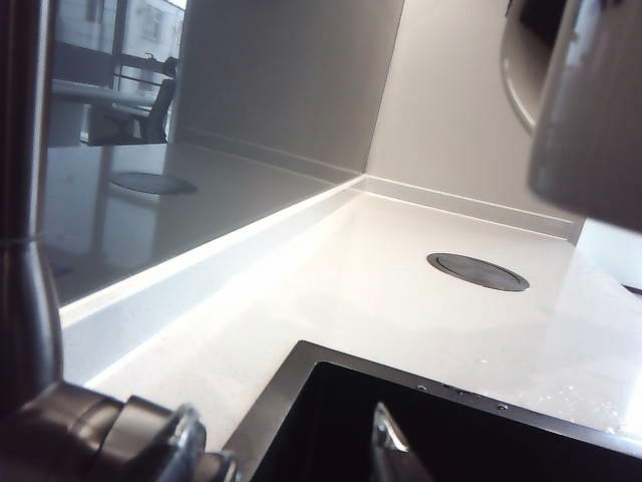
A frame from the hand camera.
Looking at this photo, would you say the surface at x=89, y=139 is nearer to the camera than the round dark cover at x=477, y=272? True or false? true
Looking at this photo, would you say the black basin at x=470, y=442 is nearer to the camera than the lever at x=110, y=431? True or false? false
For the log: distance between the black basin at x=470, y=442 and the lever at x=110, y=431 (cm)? 30.1 cm
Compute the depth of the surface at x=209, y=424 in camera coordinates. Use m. 0.294 m
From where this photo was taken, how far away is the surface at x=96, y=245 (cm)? 32.7 cm
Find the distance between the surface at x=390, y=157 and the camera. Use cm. 126.7 cm
